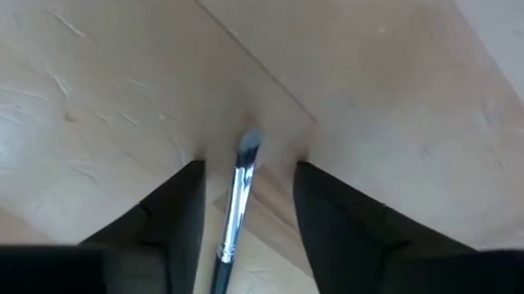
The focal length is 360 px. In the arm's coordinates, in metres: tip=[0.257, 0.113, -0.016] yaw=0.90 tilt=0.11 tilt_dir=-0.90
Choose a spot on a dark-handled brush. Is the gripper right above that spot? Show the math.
Dark-handled brush: pixel (244, 173)
Where the gripper would land: (251, 174)
Gap right in the image ~ -0.002 m
Gap up in the image ~ 0.002 m
Image right, in the arm's axes = (cos(yaw), sin(yaw)) = (cos(0.90), sin(0.90)) = (0.622, 0.783)
Image up, in the arm's axes = (-sin(yaw), cos(yaw)) = (-0.783, 0.622)
Move = gap right * image right + gap up * image up = -0.002 * (0.622, 0.783) + 0.002 * (-0.783, 0.622) = (-0.003, 0.000) m
Target = tip + move = (0.257, 0.113) + (-0.003, 0.000) = (0.254, 0.113) m
Length of the move = sqrt((-0.003)**2 + 0.000**2) = 0.003 m
Lined up (within 0.02 m)? 0.003 < 0.02, so yes
